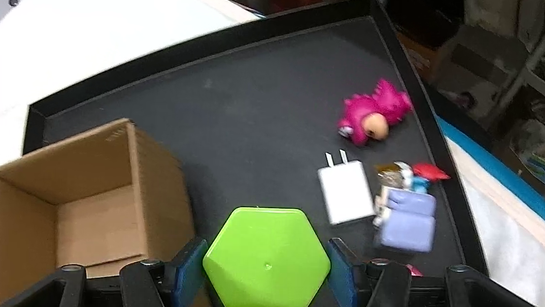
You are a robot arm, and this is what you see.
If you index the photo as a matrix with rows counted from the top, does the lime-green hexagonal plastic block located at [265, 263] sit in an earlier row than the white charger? No.
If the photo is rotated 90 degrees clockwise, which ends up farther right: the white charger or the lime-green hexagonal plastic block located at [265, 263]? The white charger.
